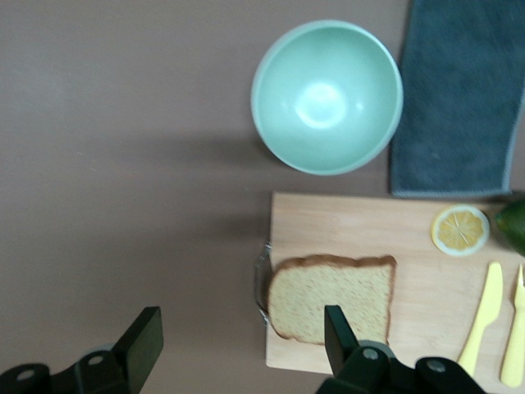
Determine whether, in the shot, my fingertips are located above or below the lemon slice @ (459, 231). In the shot, the fingertips are below the lemon slice @ (459, 231).
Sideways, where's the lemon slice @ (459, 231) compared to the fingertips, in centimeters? My estimate is 22.6 centimeters to the right.
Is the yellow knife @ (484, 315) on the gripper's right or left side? That's right.
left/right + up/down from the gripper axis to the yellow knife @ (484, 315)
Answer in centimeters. Move 26.8 centimeters to the right and 9.9 centimeters down.
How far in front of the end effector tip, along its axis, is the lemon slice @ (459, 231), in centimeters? Roughly 17.9 centimeters.
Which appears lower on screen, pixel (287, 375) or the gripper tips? In the image, pixel (287, 375) appears lower than the gripper tips.
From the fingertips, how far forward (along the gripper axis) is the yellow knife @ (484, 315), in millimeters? It's 189 millimeters.
